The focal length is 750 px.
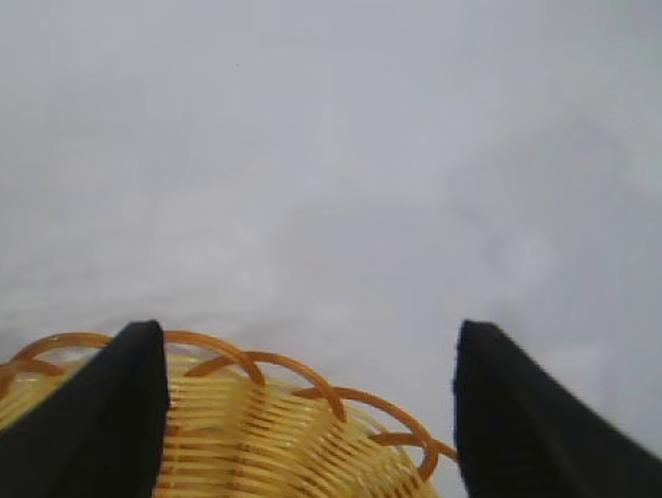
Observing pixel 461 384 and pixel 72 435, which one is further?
pixel 461 384

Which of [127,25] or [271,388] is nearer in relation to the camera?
[271,388]

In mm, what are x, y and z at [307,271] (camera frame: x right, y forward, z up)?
(-9, 292, -9)

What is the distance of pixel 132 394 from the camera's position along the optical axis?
10.0 cm

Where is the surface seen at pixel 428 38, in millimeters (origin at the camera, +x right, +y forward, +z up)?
(46, 349, 99)

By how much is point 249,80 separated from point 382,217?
8.0 centimetres

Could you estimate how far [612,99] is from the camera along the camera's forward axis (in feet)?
1.238

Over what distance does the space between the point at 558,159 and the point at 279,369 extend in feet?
0.562

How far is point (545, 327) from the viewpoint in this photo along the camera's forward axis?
0.321m

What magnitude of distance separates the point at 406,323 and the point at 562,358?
71mm

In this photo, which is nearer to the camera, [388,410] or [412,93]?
[388,410]

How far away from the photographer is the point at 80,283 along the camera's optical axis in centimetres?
26.1

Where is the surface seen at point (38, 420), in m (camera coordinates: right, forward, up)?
(-0.035, 0.090, -0.020)

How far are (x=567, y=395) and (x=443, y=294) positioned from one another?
21.1cm

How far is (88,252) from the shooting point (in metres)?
0.265

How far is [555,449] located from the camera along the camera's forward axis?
0.085m

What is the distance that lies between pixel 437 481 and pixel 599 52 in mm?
234

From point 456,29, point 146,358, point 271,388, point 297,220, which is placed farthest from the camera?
point 456,29

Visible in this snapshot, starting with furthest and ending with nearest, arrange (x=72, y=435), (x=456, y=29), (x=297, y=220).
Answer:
(x=456, y=29) > (x=297, y=220) > (x=72, y=435)

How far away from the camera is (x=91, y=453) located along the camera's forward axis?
85 mm

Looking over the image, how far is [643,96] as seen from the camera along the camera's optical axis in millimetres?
385

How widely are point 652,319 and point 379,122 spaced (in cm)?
15.1

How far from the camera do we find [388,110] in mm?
329
